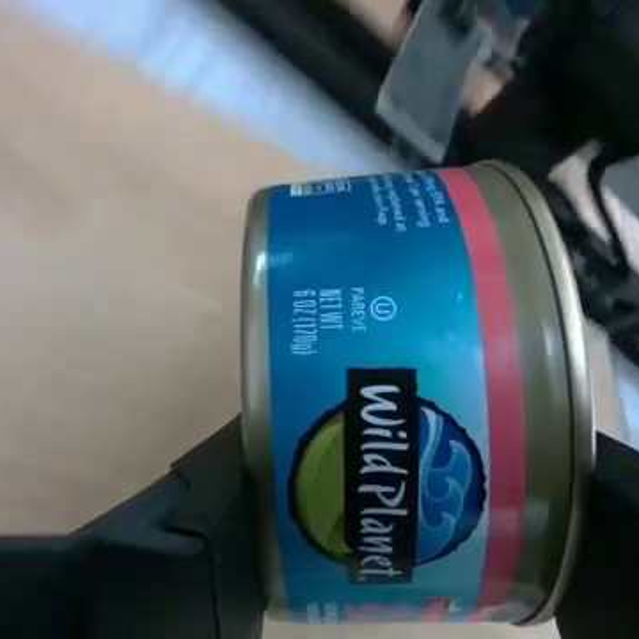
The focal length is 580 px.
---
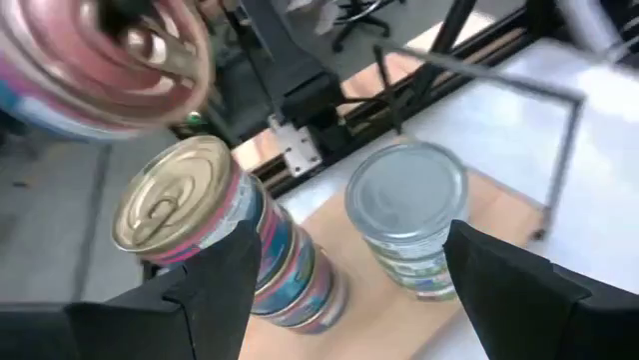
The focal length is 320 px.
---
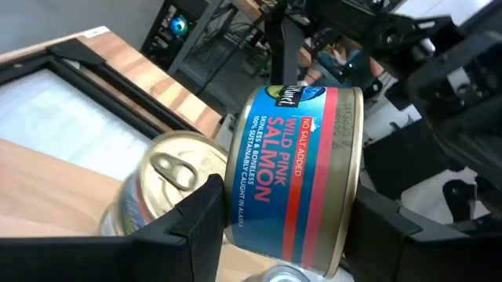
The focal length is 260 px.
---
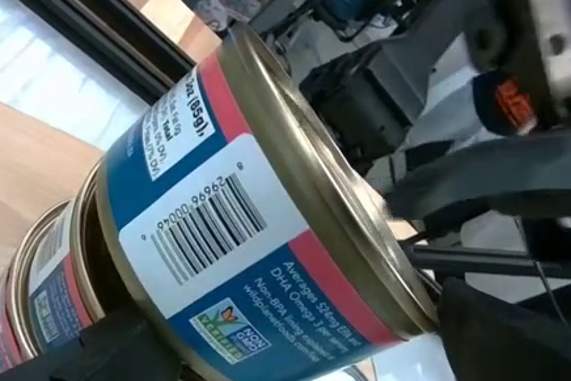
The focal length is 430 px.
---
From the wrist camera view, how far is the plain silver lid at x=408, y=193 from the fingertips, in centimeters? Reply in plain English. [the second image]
12.0 centimeters away.
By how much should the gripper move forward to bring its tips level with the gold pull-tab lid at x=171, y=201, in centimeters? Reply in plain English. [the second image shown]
It's 6.1 centimeters.
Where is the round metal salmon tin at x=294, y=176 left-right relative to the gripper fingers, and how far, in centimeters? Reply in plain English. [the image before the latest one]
Roughly 0.3 centimeters to the right.
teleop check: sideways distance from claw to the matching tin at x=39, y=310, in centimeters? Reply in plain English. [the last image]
Approximately 7.1 centimeters to the left.
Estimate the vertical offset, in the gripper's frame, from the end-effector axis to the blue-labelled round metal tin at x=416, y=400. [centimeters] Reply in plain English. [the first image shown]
Shift 2.1 centimeters up to line up.
